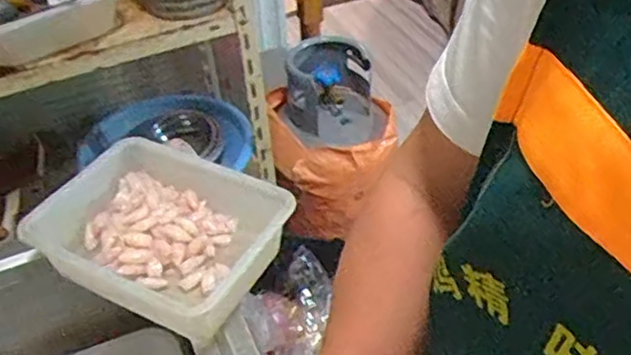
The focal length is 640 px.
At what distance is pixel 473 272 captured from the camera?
1.063ft

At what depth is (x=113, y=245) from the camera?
0.807 meters

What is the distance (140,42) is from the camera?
37.68 inches

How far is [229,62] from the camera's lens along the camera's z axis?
1346mm

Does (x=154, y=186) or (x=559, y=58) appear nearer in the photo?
(x=559, y=58)

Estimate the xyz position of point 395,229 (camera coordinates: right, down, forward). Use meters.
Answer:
(0.052, 0.034, 0.415)

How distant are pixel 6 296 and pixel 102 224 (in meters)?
0.157

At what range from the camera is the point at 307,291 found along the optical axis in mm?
1255

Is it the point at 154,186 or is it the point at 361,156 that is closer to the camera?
the point at 154,186

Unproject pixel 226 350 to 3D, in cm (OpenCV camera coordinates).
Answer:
(-10.3, 20.2, 74.5)

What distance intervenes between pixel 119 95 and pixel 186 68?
0.141 meters

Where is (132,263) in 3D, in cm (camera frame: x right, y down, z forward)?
(-22.7, 10.6, 79.7)

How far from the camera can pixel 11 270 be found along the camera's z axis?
0.818 meters

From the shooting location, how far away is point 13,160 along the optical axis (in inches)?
46.68

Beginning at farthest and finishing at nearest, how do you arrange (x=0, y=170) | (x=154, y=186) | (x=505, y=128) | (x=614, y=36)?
(x=0, y=170)
(x=154, y=186)
(x=505, y=128)
(x=614, y=36)

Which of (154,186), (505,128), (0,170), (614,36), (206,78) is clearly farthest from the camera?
(206,78)

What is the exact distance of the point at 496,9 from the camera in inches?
12.74

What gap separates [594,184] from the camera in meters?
0.235

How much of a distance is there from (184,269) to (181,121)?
547 mm

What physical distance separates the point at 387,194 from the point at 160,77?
900 mm

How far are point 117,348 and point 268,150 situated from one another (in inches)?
17.73

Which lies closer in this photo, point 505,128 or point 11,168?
point 505,128

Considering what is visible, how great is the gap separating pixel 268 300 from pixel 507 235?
1.057 meters
